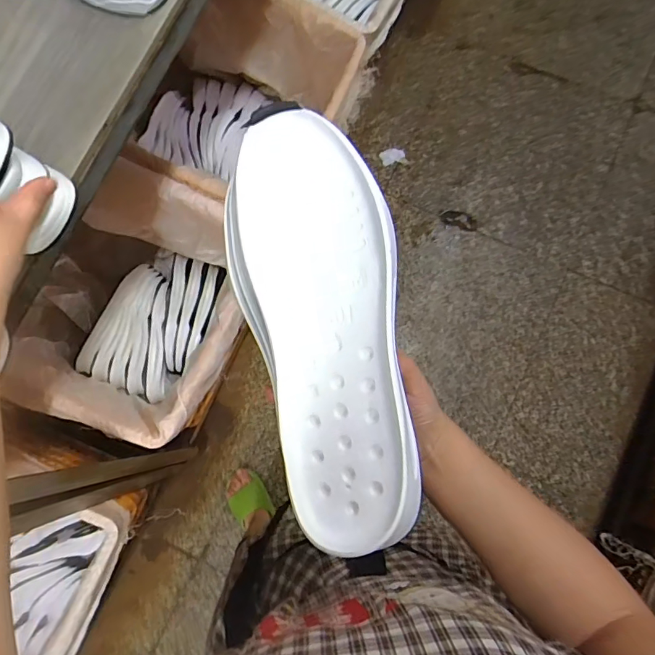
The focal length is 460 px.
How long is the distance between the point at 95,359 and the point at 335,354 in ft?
3.055

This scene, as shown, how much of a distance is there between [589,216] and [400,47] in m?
0.830

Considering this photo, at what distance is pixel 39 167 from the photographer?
0.398 metres

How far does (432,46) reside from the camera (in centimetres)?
150.2

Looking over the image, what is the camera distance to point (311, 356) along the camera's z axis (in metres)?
0.322

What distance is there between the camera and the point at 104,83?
480mm

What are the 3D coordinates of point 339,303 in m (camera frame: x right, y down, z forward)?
(0.009, -0.017, 0.327)

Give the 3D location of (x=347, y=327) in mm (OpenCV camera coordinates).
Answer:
(14, 0, 322)

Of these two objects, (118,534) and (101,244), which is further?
(101,244)

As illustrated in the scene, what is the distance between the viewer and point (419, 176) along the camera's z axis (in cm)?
145.1

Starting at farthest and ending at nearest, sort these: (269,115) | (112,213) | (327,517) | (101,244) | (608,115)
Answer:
(608,115)
(101,244)
(112,213)
(269,115)
(327,517)

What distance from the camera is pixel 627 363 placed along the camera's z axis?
4.247 feet

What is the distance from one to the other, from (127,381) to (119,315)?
0.162 meters

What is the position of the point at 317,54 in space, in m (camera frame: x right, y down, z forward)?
(-0.024, -0.633, 1.063)

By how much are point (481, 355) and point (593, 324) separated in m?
0.321

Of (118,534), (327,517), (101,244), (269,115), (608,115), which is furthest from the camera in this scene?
(608,115)

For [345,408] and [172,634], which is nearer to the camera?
[345,408]

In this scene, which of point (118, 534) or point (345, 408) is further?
point (118, 534)

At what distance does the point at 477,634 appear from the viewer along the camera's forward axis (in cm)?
24.8

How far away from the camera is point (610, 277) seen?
1.314 m

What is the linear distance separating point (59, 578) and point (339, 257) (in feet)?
3.496

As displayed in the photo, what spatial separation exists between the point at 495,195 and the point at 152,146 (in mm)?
974

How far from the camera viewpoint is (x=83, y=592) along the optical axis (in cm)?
81.8
